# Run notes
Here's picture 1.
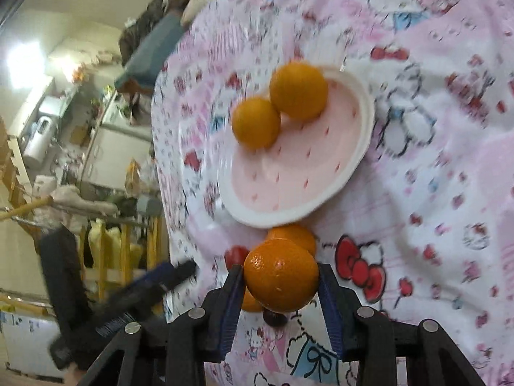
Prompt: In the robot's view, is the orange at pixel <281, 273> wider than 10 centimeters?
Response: Nope.

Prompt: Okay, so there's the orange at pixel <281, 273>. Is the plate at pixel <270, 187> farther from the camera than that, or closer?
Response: farther

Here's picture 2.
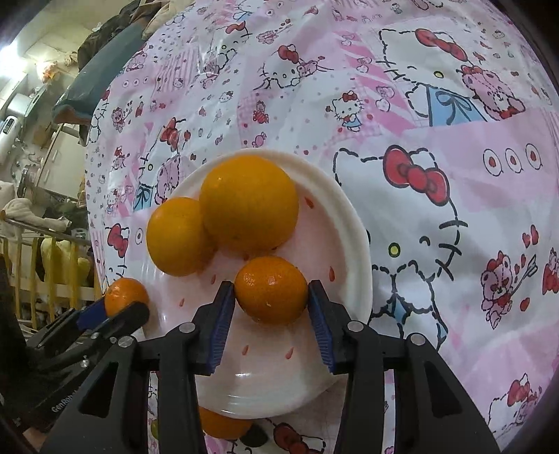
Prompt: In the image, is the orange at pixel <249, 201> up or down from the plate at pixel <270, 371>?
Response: up

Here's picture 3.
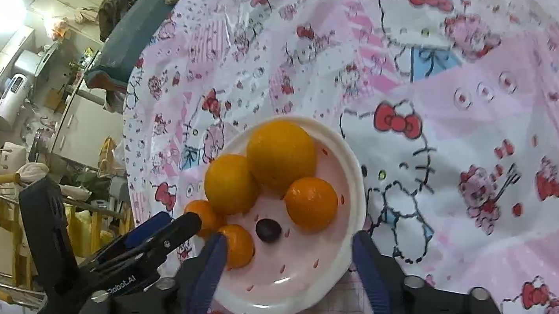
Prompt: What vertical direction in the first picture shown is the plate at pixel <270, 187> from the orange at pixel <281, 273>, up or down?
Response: up

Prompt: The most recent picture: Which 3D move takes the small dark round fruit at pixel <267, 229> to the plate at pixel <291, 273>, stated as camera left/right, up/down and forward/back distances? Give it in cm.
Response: right: 2.3, then down: 3.7, then back: 2.2

